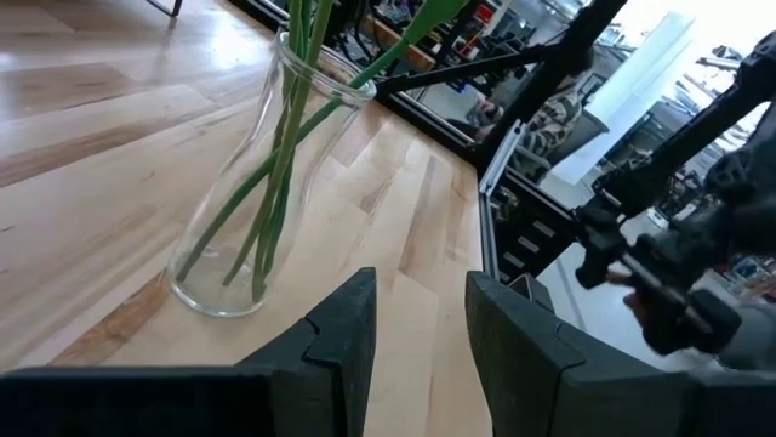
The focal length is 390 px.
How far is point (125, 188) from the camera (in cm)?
24.3
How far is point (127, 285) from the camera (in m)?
0.197
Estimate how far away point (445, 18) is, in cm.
16.9
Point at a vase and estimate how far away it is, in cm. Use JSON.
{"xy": [235, 243], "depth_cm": 20.1}
